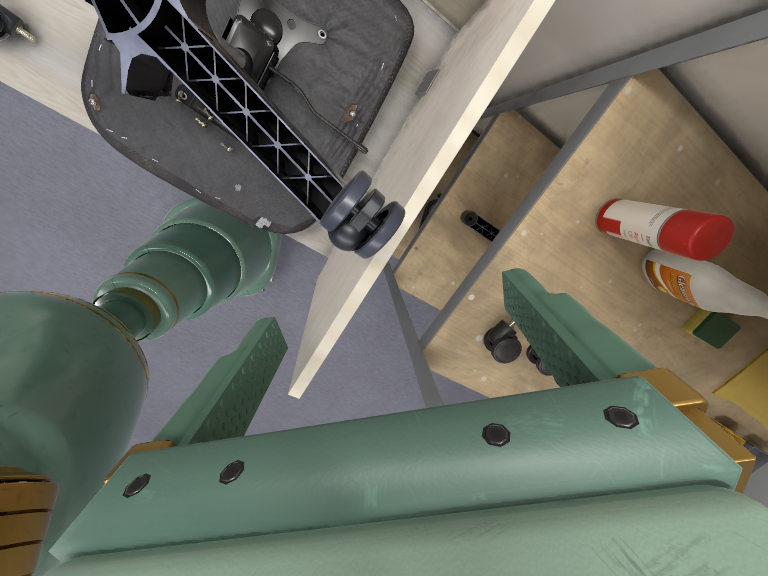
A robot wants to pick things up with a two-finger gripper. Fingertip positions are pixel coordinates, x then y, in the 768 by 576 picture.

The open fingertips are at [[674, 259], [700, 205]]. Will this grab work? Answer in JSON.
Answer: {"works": true}

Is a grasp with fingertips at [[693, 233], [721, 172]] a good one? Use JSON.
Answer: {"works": false, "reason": "finger_hits_object"}

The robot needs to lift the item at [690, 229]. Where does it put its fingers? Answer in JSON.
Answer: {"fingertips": [[672, 261], [705, 204]]}

